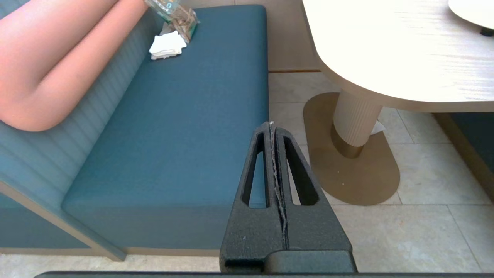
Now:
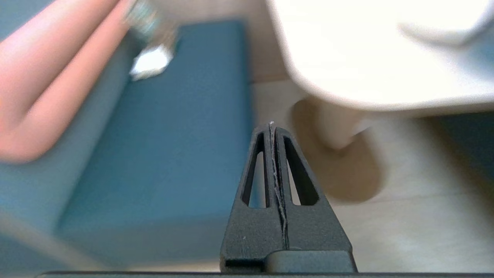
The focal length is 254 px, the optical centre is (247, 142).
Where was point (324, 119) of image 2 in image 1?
[342, 116]
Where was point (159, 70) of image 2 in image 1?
[177, 51]
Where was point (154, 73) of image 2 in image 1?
[172, 53]
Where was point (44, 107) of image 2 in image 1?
[59, 77]
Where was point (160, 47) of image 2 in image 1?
[180, 27]
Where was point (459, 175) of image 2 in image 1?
[481, 186]
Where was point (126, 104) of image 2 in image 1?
[141, 83]
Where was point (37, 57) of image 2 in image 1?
[55, 25]
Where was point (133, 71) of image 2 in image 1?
[152, 49]
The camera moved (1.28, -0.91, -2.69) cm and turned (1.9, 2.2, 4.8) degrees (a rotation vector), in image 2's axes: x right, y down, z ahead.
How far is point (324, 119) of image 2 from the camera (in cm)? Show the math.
Same point in image 1: (342, 116)
Lens distortion: small
Corrected for the turn = (342, 116) rotated by (-1.9, -2.2, -4.8) degrees = (329, 117)
Disparity in x = 329 - 324 = 5 px, too small to triangulate
Depth: about 118.7 cm
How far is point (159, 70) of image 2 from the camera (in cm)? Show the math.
Same point in image 1: (177, 51)
Lens distortion: small
Corrected for the turn = (177, 51) rotated by (-1.9, -2.2, -4.8) degrees = (160, 66)
Disparity in y = 66 - 70 = -4 px, too small to triangulate
Depth: about 101.9 cm
